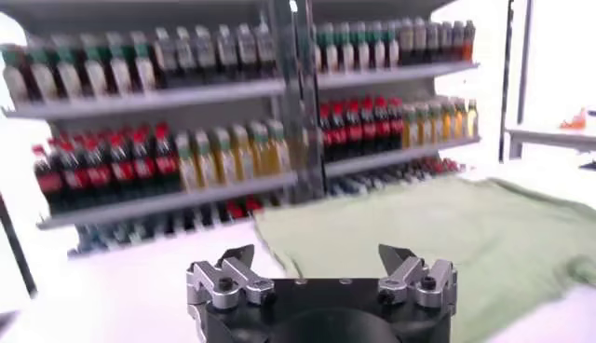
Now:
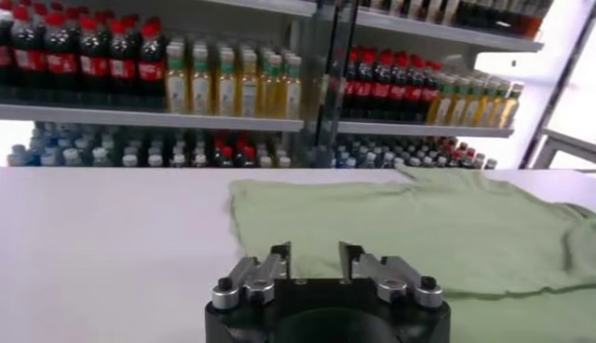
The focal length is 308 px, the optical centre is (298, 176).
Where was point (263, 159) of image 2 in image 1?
hidden
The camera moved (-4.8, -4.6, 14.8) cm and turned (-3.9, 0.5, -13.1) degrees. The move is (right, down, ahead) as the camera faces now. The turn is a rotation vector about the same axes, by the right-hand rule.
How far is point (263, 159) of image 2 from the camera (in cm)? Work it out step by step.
In image 1: hidden, so can't triangulate
Estimated depth ≈ 108.1 cm
